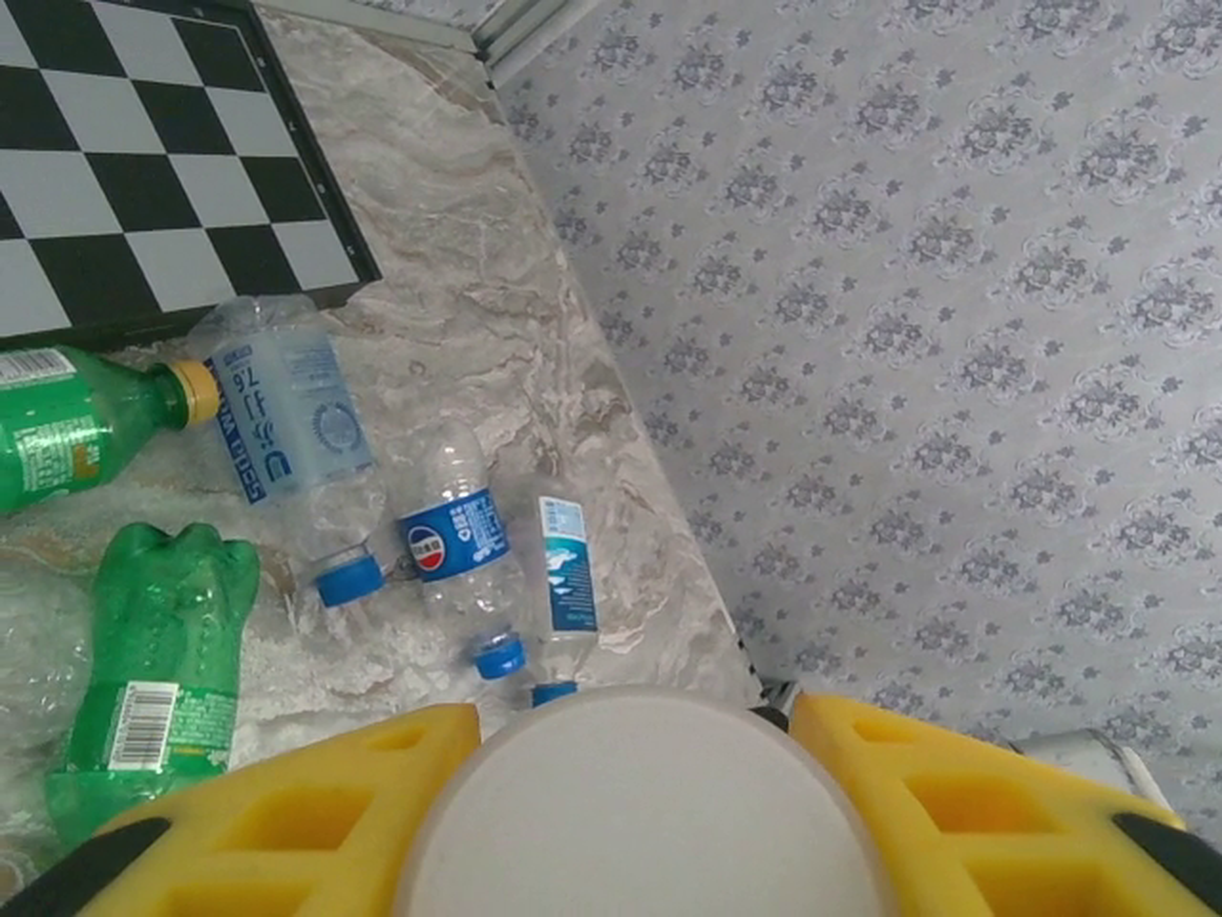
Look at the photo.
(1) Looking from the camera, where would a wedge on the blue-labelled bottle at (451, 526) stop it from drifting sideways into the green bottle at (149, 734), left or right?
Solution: left
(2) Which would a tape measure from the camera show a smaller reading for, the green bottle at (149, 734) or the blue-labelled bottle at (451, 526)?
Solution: the green bottle
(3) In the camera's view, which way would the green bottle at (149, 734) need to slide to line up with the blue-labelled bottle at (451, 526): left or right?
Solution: right
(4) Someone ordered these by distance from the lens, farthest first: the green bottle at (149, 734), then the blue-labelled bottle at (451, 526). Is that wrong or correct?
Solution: wrong
